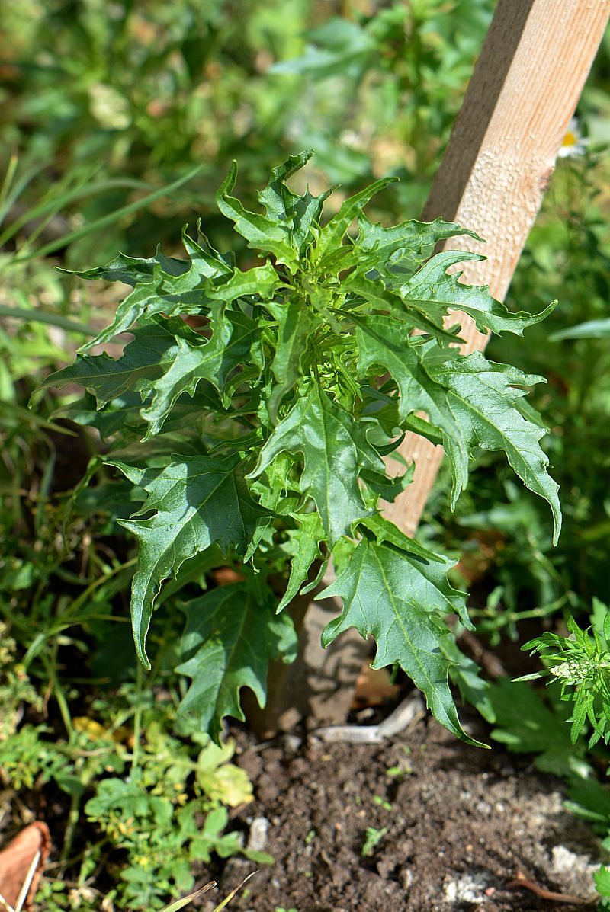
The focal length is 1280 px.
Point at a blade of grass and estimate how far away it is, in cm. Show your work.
Position in the image: (107, 217)
Opposite edges: (13, 260), (203, 166)
Size in the image = √((203 − 13)² + (260 − 166)²) = 212 px
True size ≈ 14.3 cm
Distance from the camera = focal length × true size ÷ size in the image = 1280 × 14.3 ÷ 212 = 86.3 cm
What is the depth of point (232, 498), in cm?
63.2
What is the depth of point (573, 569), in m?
0.926
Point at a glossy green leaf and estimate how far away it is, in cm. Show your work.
Position in the image: (184, 523)
Opposite edges: (136, 651), (235, 456)
Size in the image = √((235 − 136)² + (651 − 456)²) = 219 px
True size ≈ 10.7 cm
Distance from the camera = focal length × true size ÷ size in the image = 1280 × 10.7 ÷ 219 = 62.5 cm
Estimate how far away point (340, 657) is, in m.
0.802
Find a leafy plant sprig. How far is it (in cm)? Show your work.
Position in the image: (299, 429)
Opposite edges: (262, 702), (308, 151)
Size in the image = √((308 − 262)² + (702 − 151)²) = 553 px
True size ≈ 27.1 cm
Distance from the camera = focal length × true size ÷ size in the image = 1280 × 27.1 ÷ 553 = 62.7 cm
